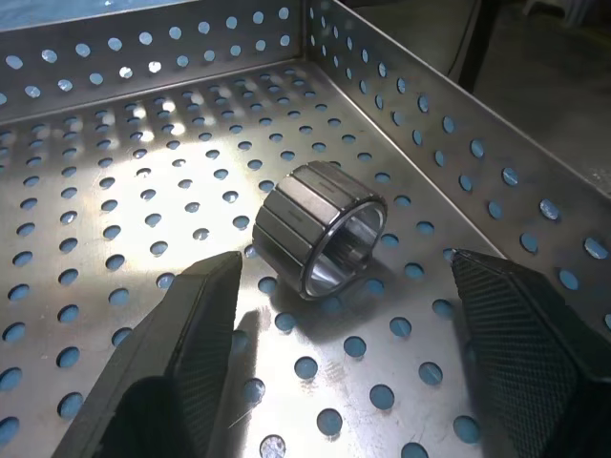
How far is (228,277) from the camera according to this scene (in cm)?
9.2

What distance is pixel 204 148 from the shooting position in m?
0.169

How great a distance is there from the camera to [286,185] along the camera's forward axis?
4.21 inches

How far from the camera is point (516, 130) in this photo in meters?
0.112

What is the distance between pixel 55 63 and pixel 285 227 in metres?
0.163

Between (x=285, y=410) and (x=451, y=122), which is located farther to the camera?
(x=451, y=122)

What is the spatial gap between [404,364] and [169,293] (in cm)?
6.6

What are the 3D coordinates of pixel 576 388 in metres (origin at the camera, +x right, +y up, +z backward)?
(0.044, -0.026, -0.059)

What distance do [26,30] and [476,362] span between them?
0.228 metres

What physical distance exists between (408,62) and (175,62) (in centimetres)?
12.5

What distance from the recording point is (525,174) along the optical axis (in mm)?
112

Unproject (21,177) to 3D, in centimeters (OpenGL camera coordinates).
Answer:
(-12.3, 2.4, -16.0)

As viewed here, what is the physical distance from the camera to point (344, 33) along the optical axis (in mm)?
180

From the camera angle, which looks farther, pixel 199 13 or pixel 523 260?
pixel 199 13

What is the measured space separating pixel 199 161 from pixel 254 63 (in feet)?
0.283

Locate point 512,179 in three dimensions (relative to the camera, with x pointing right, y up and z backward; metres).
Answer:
(0.066, 0.016, -0.117)

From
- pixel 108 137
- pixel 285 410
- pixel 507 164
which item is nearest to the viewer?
pixel 285 410

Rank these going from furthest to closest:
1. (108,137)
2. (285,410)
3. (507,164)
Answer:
1. (108,137)
2. (507,164)
3. (285,410)

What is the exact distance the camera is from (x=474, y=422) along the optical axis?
0.304 ft

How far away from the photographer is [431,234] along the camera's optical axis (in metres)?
0.134

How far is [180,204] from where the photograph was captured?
0.146m

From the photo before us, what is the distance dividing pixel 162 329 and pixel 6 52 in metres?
0.184

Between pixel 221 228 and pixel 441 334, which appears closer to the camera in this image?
pixel 441 334
